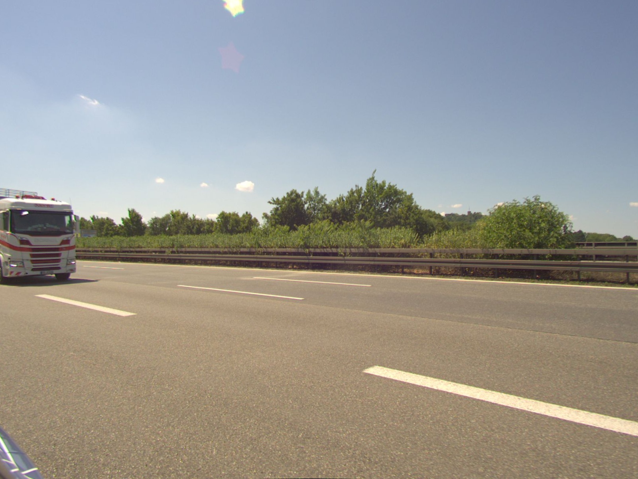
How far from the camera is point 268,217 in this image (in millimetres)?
55718

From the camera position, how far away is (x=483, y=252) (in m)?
15.6

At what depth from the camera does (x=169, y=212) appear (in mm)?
70616

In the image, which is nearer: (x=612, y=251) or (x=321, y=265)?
(x=612, y=251)

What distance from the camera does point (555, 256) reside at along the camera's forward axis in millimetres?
14910

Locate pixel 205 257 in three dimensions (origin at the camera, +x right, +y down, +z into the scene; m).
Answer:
(-7.58, 1.16, 26.39)

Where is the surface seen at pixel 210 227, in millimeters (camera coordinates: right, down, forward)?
(-17490, -1932, 63634)

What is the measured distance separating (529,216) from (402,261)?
5.25m

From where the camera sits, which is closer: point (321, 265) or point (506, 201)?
point (506, 201)

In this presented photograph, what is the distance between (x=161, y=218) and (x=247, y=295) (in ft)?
206

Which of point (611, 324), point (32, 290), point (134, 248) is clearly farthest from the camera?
point (134, 248)

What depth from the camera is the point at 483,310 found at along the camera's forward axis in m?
8.61

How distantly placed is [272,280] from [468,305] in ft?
29.0

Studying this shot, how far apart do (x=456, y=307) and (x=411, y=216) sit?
33533mm

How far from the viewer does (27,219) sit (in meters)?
19.4

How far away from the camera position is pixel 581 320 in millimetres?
7320

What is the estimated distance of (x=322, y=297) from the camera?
1104cm

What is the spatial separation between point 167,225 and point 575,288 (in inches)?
2677

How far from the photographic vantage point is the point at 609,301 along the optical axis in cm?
953

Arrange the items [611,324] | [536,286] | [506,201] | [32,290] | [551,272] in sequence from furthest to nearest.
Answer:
[506,201] > [551,272] > [32,290] > [536,286] > [611,324]

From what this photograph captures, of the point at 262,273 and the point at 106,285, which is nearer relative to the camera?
the point at 106,285

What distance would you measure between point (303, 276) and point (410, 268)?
212 inches

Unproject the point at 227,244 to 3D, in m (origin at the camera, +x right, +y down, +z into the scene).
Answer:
(-5.82, 0.28, 25.25)
